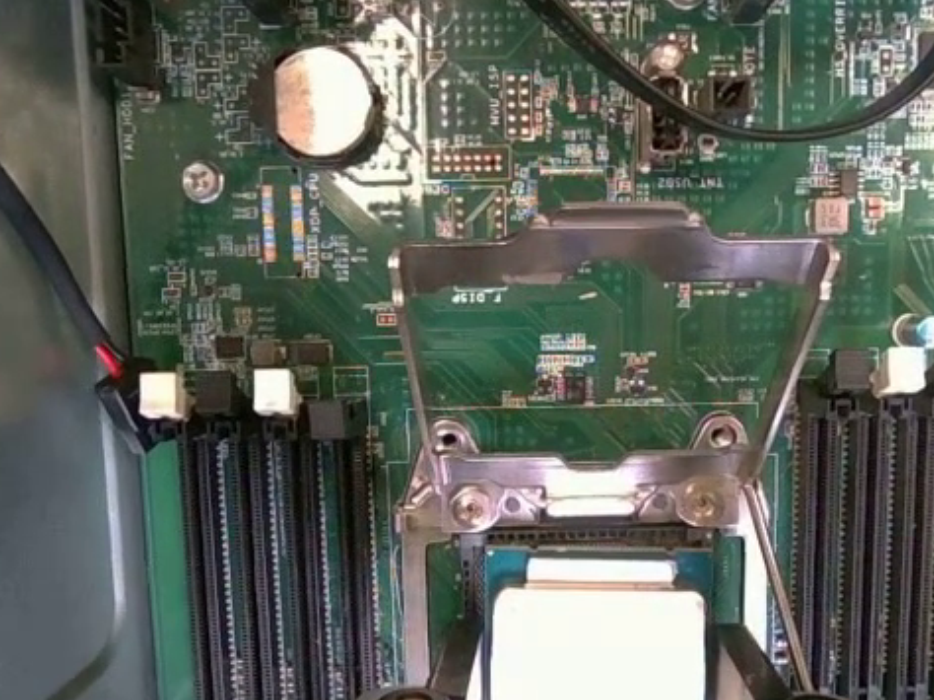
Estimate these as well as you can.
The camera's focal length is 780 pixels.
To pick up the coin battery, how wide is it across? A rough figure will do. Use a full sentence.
A grasp on the coin battery requires a jaw opening of about 2 centimeters.

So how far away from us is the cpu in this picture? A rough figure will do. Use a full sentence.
The distance between the lens and the cpu is 14 centimeters.

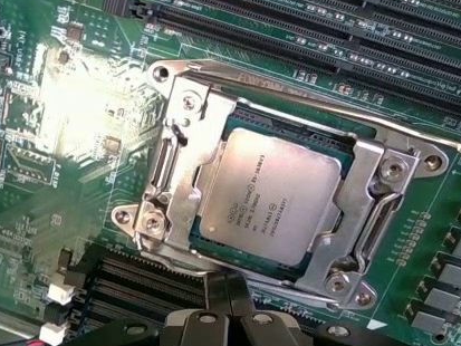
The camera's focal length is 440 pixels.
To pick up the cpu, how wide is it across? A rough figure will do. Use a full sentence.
A grasp on the cpu requires a jaw opening of about 4 centimeters.

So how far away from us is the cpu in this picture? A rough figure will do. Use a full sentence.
The distance between the lens and the cpu is 15 centimeters.

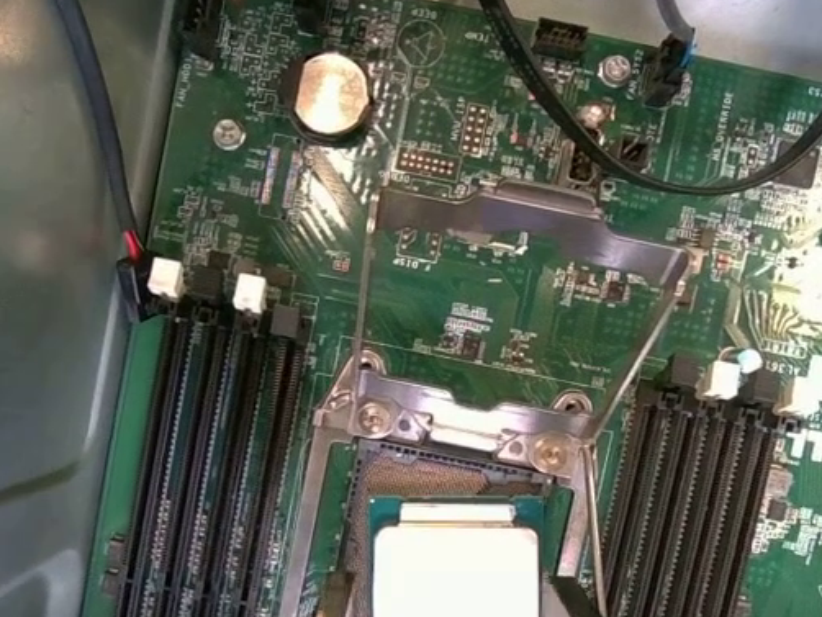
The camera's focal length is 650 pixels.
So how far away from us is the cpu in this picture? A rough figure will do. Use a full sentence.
The distance between the lens and the cpu is 16 centimeters.

